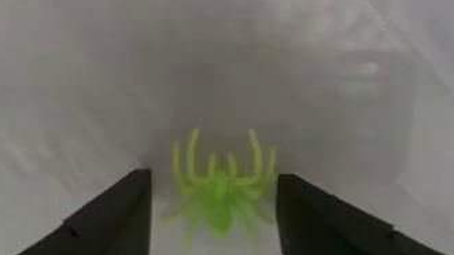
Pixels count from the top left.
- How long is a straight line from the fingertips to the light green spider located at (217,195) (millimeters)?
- 2 mm
